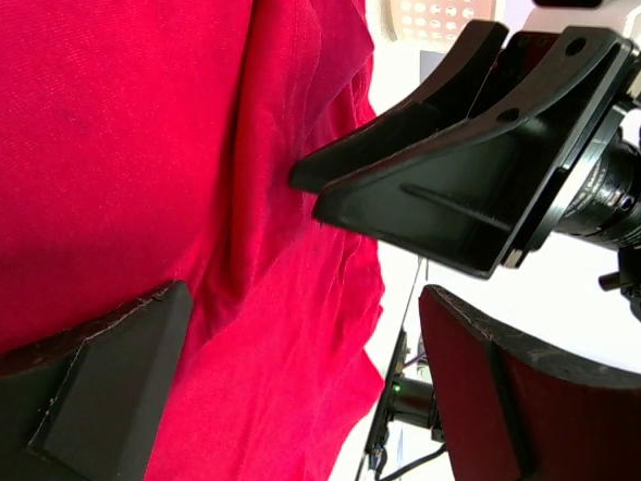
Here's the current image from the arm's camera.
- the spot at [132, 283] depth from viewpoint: 5.2 in
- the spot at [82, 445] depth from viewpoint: 3.4 in
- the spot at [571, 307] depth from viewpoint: 30.3 in
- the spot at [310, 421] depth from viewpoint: 12.3 in
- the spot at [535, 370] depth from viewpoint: 2.9 in
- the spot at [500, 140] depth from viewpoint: 6.7 in
